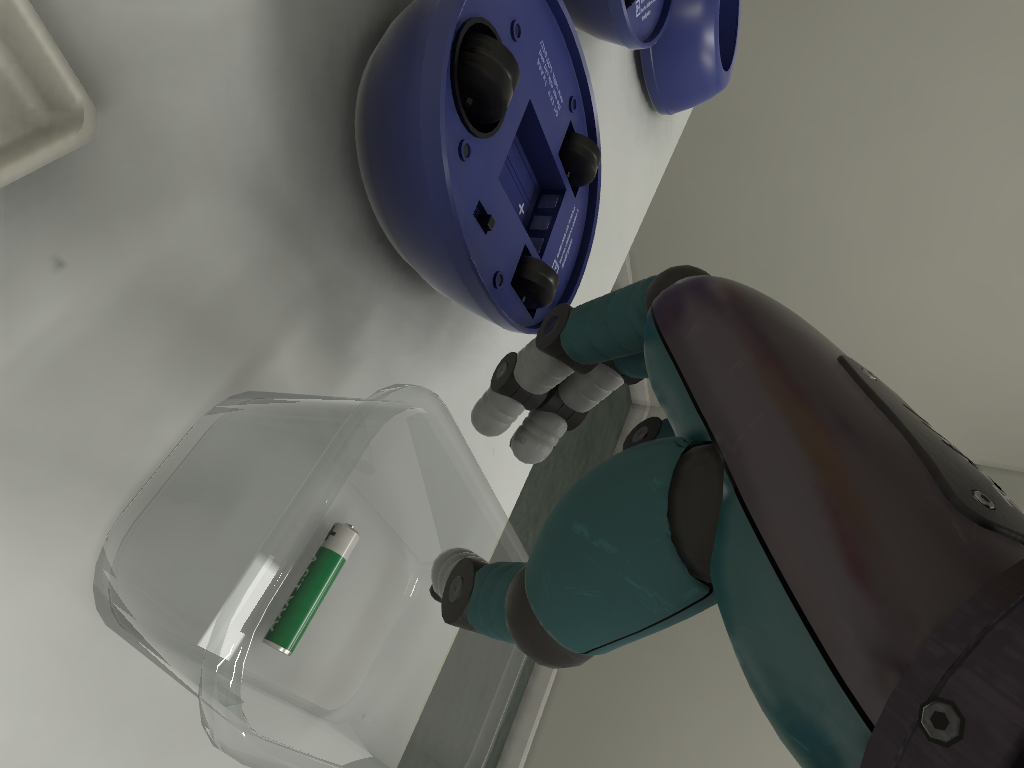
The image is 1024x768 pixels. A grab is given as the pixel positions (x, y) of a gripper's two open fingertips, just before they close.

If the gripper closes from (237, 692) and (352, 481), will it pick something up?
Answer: Yes

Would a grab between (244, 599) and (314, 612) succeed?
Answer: Yes

